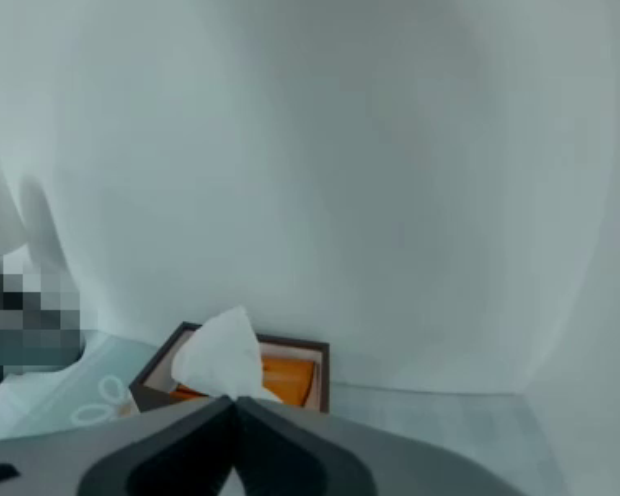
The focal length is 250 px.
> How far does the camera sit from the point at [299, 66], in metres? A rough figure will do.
0.23 metres.
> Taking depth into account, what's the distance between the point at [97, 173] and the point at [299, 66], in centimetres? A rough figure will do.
30 centimetres.
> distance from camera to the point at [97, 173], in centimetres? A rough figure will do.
26 centimetres.
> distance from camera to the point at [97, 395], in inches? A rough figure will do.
9 inches.
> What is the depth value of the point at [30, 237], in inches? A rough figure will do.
12 inches.
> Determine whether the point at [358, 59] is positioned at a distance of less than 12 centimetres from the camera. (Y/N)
N.
